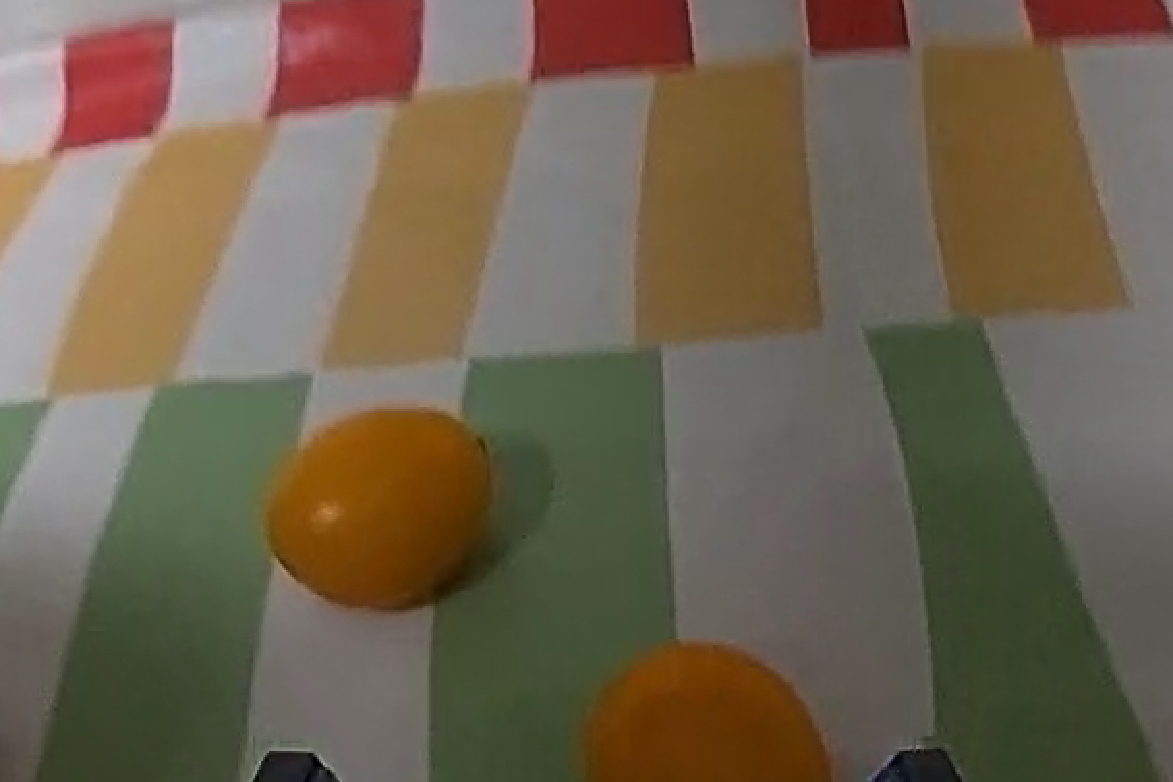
If this photo were printed on thin paper and viewed from the front, which side would the round orange fruit near (382, 503) be on, left or right?
left
Sharing only one half of the picture, right or left, which half would mostly show the striped cloth near (1165, 382)?
right
